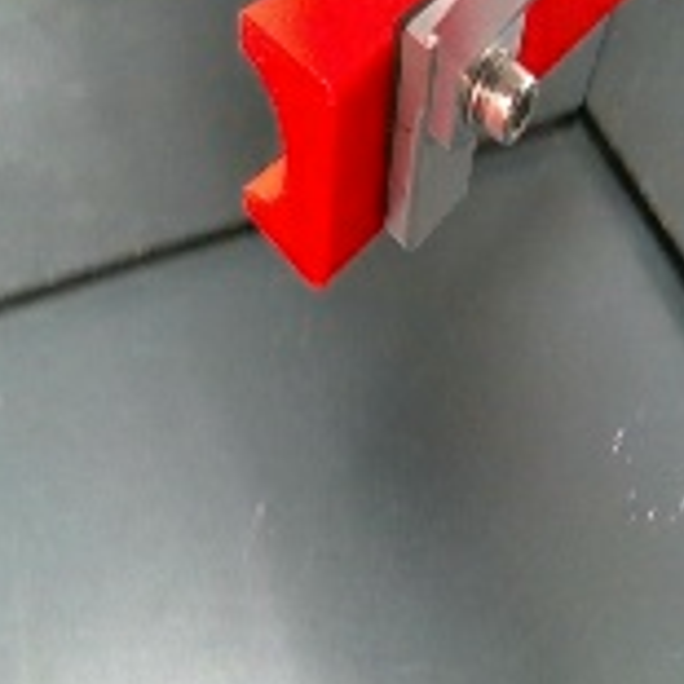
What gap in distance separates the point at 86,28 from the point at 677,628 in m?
0.249

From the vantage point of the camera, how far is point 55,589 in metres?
0.215

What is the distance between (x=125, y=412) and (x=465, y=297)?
0.129 m

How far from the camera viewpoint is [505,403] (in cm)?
24.6

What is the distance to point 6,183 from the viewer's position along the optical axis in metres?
0.249

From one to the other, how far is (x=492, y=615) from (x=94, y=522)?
0.418 ft

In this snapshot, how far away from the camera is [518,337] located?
0.848 ft

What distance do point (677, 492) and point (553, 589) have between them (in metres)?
0.052

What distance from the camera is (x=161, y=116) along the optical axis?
0.846ft

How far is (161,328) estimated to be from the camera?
10.19 inches

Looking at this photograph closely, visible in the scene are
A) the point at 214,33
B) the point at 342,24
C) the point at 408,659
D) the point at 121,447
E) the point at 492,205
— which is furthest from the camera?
the point at 492,205

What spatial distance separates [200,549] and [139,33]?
142 mm

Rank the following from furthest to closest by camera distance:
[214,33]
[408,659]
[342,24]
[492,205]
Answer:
[492,205]
[214,33]
[408,659]
[342,24]

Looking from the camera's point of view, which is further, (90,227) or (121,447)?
(90,227)

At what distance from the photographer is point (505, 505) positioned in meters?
0.229

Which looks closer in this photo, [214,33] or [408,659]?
[408,659]

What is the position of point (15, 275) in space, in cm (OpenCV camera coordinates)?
(-12.3, -1.9, 25.5)

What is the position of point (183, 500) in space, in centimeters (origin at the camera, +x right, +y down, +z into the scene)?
(-5.2, 3.9, 22.9)

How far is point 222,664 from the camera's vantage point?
20.6cm

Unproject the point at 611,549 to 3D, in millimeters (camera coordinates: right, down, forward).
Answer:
(85, 49, 223)

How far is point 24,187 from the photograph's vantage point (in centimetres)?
25.1

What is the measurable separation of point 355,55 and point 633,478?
6.53 inches

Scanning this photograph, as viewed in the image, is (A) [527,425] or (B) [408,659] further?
(A) [527,425]
